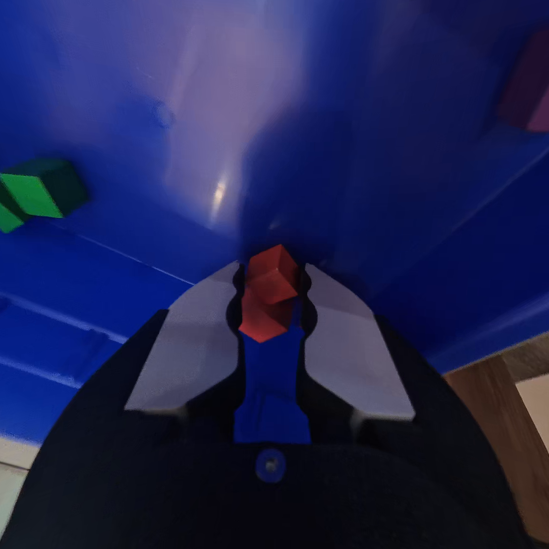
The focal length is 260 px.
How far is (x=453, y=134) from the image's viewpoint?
95mm

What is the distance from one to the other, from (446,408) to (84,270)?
0.582 feet

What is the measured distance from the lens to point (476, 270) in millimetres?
100

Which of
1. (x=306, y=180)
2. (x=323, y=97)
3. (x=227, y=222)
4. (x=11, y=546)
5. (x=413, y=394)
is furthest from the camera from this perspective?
(x=227, y=222)

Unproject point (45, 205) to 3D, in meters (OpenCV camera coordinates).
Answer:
(-0.105, -0.031, 0.121)

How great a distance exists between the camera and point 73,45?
0.317ft

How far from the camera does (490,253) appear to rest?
97mm

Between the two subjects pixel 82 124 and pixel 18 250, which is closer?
pixel 82 124

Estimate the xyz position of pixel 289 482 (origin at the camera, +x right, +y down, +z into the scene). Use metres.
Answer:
(0.003, 0.038, 0.045)

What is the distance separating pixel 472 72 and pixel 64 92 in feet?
0.48

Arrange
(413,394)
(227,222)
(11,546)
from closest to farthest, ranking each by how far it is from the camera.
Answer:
1. (11,546)
2. (413,394)
3. (227,222)

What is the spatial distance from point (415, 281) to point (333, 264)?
4.1 centimetres

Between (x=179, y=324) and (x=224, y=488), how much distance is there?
52 millimetres

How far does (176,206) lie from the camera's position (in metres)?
0.13

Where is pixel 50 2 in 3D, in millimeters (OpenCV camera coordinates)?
(-73, -89, 90)

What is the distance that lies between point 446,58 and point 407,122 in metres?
0.02

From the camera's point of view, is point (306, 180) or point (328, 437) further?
point (306, 180)

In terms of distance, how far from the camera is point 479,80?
84mm

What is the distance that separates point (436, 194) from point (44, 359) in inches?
7.43

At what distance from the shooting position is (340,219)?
12.4 cm

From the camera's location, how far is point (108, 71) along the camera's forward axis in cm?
10.0

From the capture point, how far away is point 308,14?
0.08m
